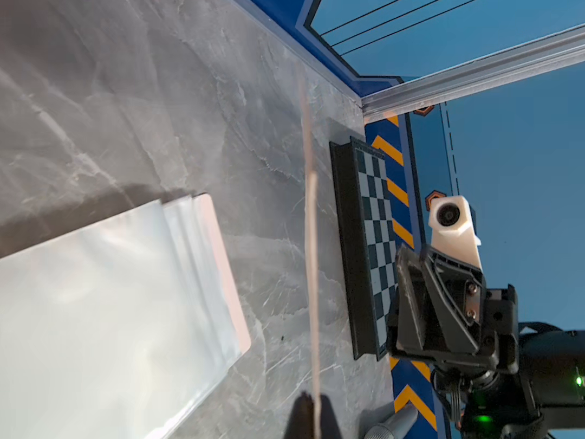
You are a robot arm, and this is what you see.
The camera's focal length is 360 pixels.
[INFO] pixel (x=270, y=189) camera depth: 41.6 cm
[INFO] pixel (x=290, y=26) depth estimate: 52.4 cm
[INFO] line length pixel (x=358, y=294) to pixel (x=270, y=189): 22.2 cm
